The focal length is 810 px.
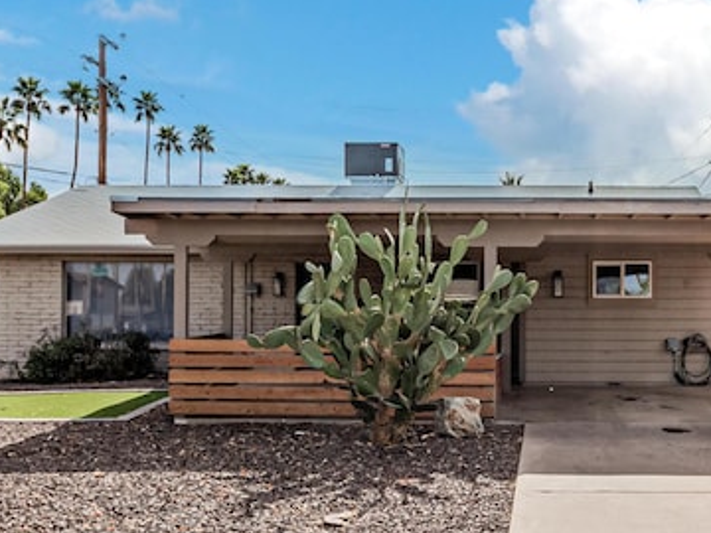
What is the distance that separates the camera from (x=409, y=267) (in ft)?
22.4

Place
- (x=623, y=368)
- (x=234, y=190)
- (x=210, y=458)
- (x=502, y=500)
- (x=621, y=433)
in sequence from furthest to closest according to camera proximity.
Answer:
(x=234, y=190) > (x=623, y=368) > (x=621, y=433) > (x=210, y=458) > (x=502, y=500)

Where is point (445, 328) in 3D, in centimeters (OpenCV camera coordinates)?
(82, 57, 730)

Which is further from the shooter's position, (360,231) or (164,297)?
(164,297)

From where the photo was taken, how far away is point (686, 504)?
17.0ft

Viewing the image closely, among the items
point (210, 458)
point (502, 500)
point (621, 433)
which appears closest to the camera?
point (502, 500)

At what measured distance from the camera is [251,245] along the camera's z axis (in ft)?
38.9

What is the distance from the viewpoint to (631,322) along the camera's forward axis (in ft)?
40.8

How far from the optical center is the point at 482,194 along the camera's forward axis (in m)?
13.7

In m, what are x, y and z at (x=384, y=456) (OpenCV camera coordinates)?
(0.24, 1.58, 6.67)

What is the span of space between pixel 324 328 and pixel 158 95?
36676mm

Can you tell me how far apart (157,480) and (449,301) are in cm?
332

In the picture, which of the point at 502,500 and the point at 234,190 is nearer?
the point at 502,500

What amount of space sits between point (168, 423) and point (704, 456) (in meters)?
5.25

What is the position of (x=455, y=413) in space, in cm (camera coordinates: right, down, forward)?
(95, 140, 763)

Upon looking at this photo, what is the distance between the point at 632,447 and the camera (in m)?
7.17

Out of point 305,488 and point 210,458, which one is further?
point 210,458

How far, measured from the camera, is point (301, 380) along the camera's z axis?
8336mm

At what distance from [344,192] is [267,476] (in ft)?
31.2

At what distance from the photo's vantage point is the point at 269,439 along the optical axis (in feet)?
24.7

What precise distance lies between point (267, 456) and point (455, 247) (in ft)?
8.00

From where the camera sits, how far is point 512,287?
294 inches

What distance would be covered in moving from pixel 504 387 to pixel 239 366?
13.8 ft
